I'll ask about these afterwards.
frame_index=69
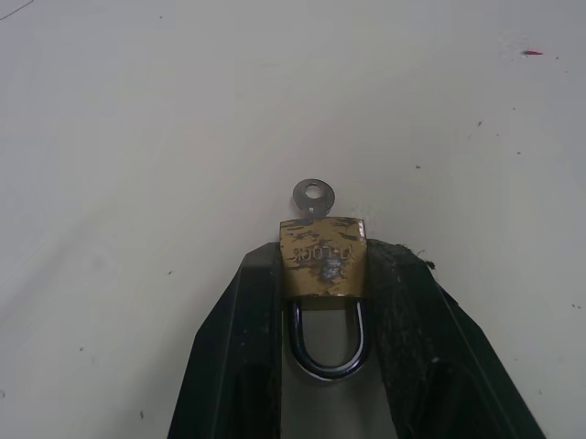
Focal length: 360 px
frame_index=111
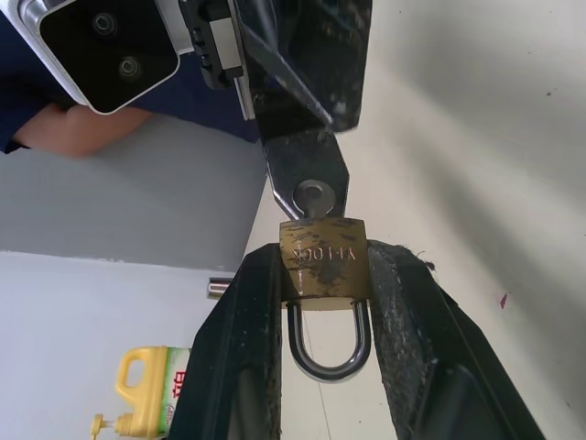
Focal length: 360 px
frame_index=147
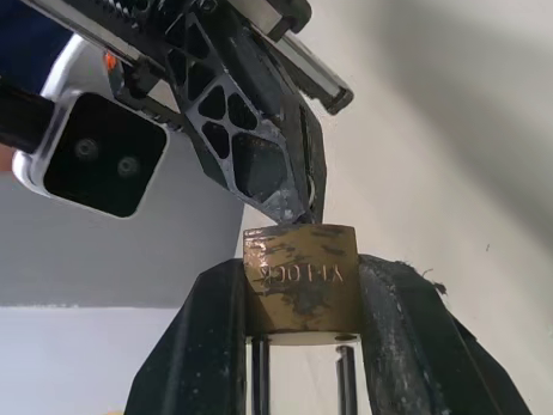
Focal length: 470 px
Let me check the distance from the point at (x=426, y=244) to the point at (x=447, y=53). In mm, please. 95
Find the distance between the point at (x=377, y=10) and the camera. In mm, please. 309
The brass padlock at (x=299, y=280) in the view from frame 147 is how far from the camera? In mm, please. 91
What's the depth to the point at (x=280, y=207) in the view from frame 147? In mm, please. 108
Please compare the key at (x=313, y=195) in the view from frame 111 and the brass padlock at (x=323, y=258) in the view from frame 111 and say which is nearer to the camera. brass padlock
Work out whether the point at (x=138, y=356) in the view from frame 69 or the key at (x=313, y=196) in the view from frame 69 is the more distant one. key at (x=313, y=196) in the view from frame 69
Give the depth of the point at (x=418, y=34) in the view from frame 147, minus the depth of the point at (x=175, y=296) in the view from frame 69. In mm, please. 160
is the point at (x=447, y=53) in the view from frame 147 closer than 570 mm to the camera yes
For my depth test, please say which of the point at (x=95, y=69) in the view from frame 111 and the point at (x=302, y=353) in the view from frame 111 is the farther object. point at (x=95, y=69) in the view from frame 111
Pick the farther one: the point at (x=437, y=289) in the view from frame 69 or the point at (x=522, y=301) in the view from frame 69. point at (x=522, y=301) in the view from frame 69
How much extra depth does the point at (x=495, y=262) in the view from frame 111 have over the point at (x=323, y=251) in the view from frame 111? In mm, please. 81
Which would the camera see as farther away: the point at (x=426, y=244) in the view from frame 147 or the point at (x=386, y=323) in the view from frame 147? point at (x=426, y=244) in the view from frame 147
